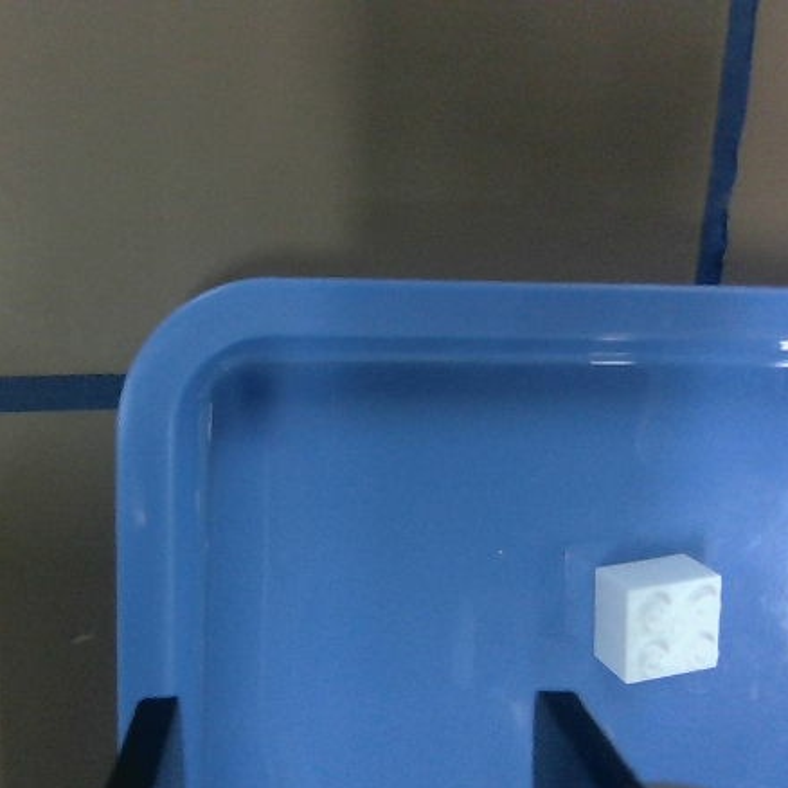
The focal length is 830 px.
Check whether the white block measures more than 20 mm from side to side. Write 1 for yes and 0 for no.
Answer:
1
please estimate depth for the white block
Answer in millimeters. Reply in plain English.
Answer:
254 mm, roughly.
